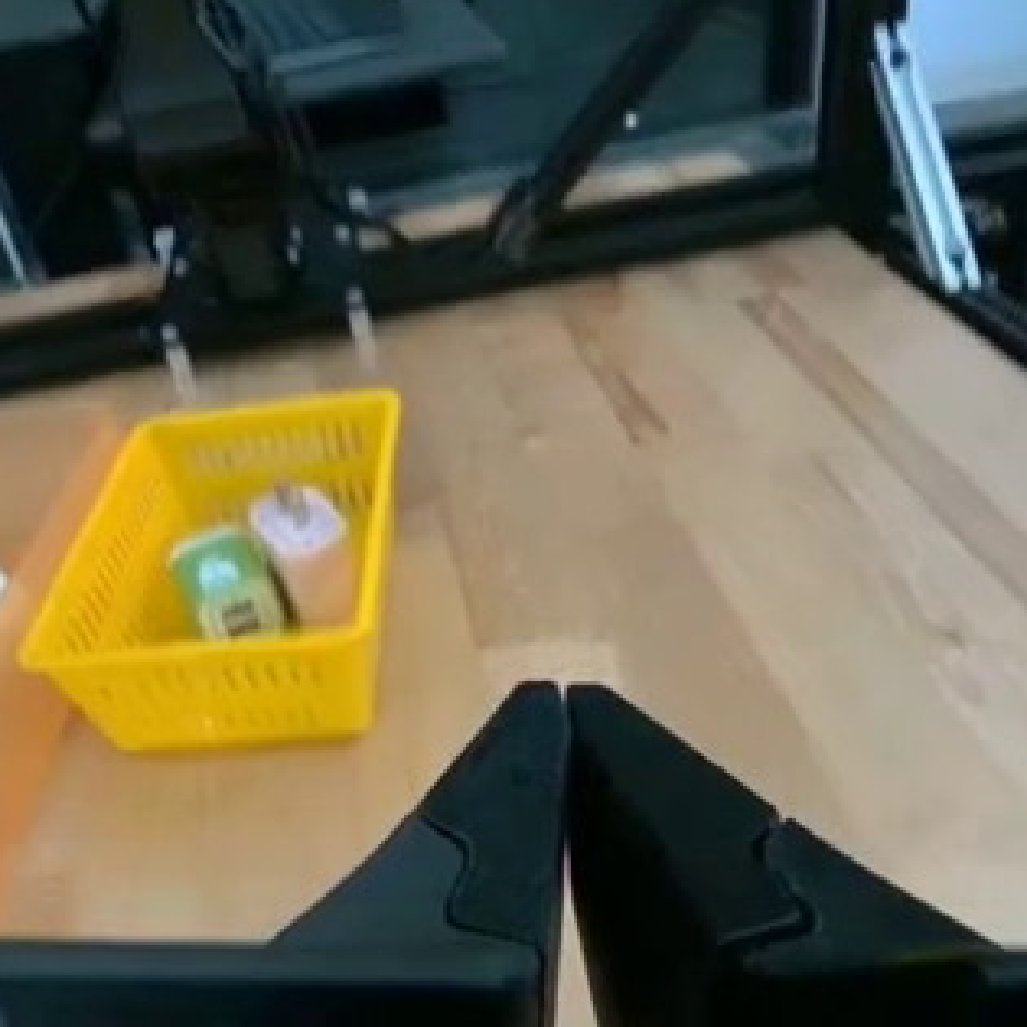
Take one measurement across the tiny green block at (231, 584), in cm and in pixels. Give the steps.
Physical span ≈ 3.0 cm
Edge pixels: (187, 602), (266, 570)
Apparent span = √((266 - 187)² + (602 - 570)²) = 85 px
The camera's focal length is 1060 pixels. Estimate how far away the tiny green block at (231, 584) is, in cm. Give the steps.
Depth = focal length · physical span / apparent span = 1060 · 3.0 / 85 = 37.4 cm
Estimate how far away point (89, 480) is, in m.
0.404
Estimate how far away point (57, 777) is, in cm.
36.0
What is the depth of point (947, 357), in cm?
50.4
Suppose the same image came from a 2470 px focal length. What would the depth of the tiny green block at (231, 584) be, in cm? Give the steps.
Depth = focal length · physical span / apparent span = 2470 · 3.0 / 85 = 87.2 cm
